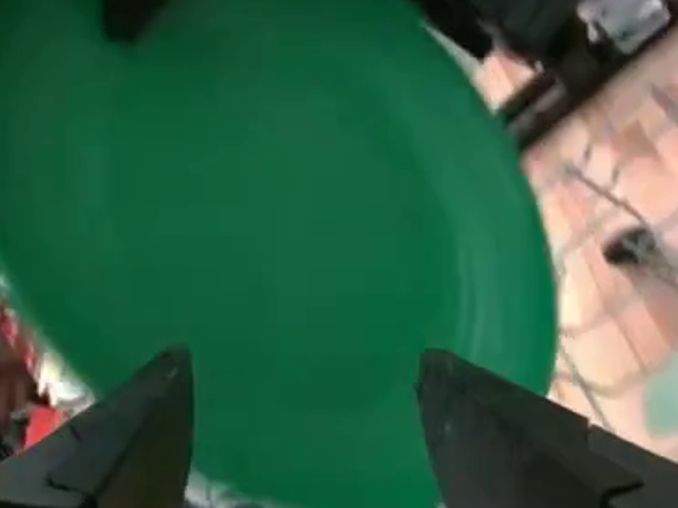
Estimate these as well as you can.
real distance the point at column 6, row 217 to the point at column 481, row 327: 18.1 cm
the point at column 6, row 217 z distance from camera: 15.1 cm
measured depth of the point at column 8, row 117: 16.8 cm
